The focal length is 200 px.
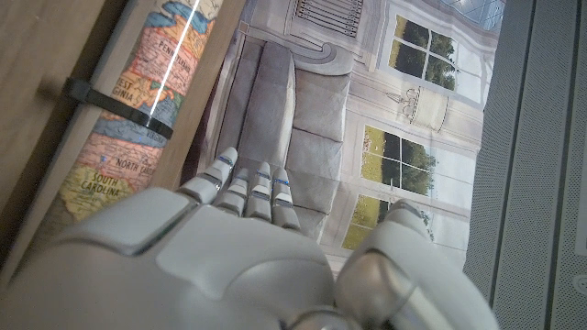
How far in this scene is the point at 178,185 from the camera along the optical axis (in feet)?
1.655

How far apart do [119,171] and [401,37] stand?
80.4 centimetres

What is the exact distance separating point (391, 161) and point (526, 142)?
3.712 ft

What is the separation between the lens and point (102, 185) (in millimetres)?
143

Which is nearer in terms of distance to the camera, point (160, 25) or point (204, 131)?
point (160, 25)

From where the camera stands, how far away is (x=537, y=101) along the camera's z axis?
1116 mm

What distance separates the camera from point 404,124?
665 mm

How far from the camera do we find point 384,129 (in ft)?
2.088

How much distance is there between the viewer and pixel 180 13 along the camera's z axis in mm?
167

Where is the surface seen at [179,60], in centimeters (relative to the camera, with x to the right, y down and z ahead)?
(-9.9, -8.8, 17.4)

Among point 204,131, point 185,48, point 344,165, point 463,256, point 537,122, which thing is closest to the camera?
point 185,48

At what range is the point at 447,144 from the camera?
0.690 m

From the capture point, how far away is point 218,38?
436 millimetres

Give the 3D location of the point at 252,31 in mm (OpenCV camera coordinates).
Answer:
(-117, -356, 561)

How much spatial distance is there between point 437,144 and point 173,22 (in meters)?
0.775

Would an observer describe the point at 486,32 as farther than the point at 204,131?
Yes

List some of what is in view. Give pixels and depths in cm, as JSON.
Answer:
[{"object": "map", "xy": [145, 93], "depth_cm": 15.6}]

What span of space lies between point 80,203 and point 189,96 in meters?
0.303
